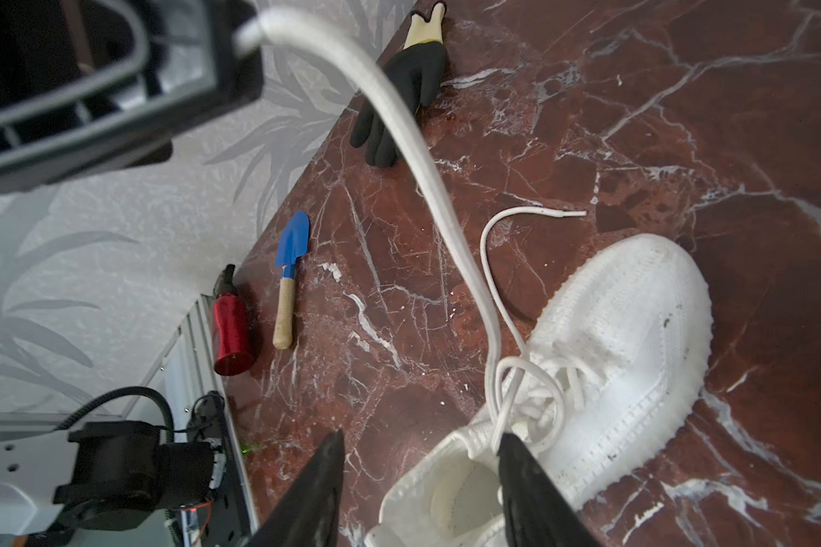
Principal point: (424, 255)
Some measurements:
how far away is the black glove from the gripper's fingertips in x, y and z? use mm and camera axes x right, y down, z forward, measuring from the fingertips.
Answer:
(-2, -283, 318)
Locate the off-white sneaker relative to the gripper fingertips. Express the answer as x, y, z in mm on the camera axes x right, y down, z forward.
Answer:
(124, -2, 103)
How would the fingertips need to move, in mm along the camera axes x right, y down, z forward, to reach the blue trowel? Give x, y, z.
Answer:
(-185, -83, 392)
